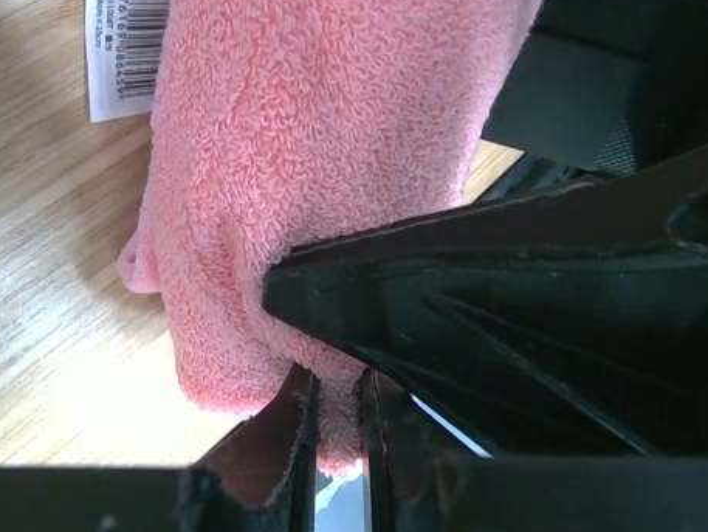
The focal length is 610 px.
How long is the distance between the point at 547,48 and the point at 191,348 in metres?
0.11

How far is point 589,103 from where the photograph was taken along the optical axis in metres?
0.15

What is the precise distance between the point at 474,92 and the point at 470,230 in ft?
0.09

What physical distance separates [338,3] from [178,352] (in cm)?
8.3

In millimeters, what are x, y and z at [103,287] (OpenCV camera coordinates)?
(-60, 5, 145)

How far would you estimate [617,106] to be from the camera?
0.502ft

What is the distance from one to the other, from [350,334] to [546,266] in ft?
0.14

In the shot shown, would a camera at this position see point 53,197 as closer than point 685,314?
No

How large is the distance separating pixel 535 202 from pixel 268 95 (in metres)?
0.05

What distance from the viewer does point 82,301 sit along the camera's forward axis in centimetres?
14.3

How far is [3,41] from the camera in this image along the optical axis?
0.332 ft

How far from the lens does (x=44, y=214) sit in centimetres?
12.4

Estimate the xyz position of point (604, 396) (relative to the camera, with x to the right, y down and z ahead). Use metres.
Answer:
(0.037, 0.019, 0.089)

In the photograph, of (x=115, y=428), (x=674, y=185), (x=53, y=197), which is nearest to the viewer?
(x=674, y=185)

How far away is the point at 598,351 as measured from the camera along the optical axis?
0.287ft

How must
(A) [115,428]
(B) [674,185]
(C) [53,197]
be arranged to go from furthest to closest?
(A) [115,428] → (C) [53,197] → (B) [674,185]

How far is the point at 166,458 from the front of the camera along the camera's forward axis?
0.21 metres

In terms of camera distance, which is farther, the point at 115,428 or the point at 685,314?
the point at 115,428

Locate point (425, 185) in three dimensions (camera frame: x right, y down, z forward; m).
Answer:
(0.013, -0.015, 0.113)

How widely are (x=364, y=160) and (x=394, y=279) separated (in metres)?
0.02

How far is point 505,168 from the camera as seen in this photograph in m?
0.30

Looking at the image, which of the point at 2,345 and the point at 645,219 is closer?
the point at 645,219

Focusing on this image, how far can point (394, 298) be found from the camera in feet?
0.34
